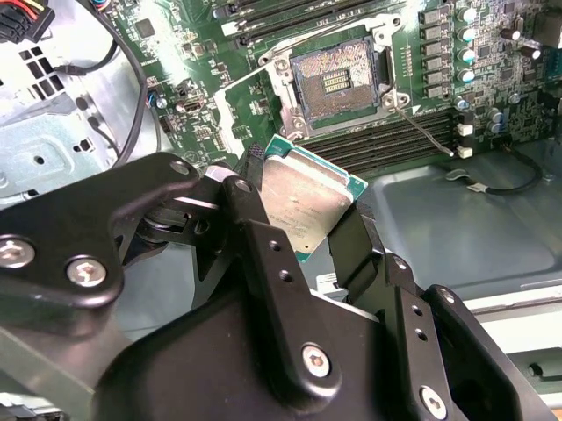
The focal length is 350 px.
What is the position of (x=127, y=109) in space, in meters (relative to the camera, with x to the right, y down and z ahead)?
(-0.127, -0.082, 0.288)

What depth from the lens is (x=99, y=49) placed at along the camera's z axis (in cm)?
26.0

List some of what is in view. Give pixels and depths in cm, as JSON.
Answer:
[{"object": "cpu cover", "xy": [338, 81], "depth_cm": 25.7}]

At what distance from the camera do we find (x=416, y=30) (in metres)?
0.238

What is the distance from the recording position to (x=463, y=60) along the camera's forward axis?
0.801ft

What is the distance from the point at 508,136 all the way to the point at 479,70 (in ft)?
0.213

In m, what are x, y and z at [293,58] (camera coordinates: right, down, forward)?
(0.010, -0.106, 0.246)

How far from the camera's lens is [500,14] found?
23.1 cm

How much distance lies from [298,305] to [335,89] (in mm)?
219

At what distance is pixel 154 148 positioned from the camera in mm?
310

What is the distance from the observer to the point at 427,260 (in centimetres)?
22.5

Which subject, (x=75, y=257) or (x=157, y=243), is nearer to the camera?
(x=75, y=257)

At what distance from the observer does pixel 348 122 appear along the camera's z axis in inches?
10.86

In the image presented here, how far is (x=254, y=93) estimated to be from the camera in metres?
0.266

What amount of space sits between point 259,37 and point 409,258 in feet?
0.599

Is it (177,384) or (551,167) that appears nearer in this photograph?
(177,384)

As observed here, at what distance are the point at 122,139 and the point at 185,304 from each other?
6.27 inches

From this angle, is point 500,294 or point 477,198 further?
point 477,198
